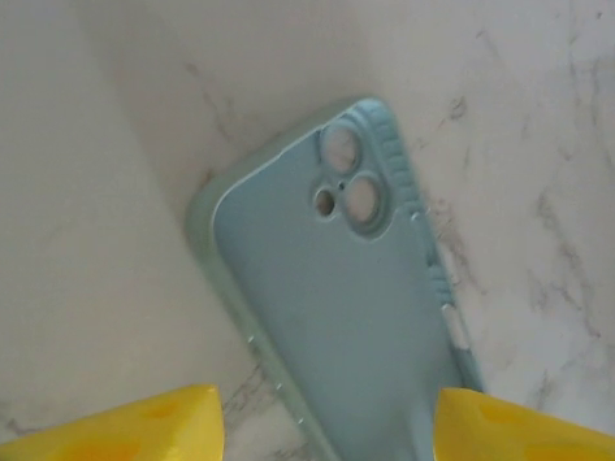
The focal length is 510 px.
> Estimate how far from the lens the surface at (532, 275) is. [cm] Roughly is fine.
25 cm
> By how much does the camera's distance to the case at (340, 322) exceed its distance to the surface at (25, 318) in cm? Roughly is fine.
6 cm
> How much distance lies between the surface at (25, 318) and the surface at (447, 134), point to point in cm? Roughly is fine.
15 cm
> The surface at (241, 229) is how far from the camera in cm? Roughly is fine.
13 cm
